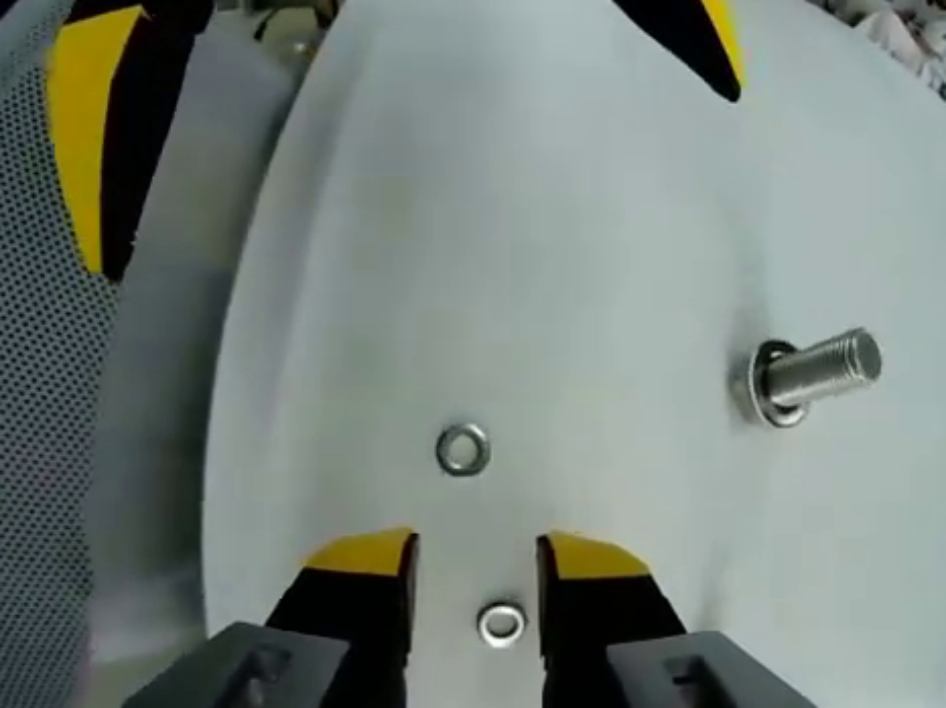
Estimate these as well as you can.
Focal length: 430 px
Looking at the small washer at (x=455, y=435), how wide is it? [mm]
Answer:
19
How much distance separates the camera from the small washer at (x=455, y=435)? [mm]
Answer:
155
